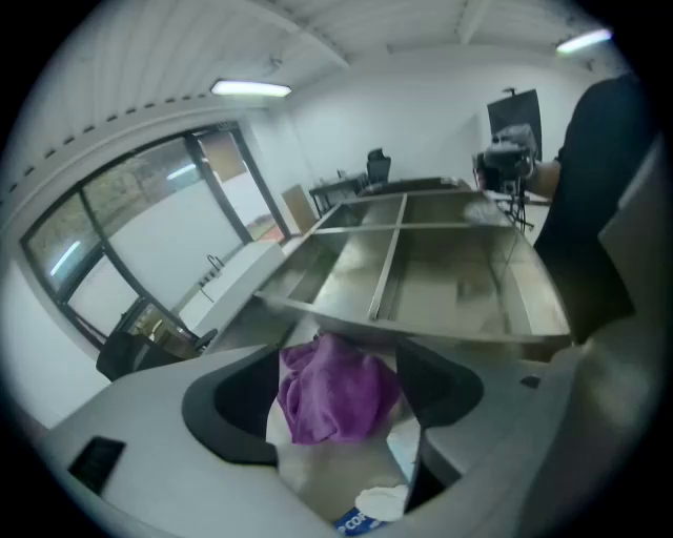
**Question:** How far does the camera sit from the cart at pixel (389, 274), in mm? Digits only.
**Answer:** 211

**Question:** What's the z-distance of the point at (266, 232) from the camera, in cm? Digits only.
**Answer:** 259.4

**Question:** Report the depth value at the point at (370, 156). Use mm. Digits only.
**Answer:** 1897

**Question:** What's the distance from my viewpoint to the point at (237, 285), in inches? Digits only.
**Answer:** 59.3

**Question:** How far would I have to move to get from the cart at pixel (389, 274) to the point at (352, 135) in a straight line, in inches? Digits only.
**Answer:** 109.6

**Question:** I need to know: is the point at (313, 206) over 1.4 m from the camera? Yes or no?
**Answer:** yes

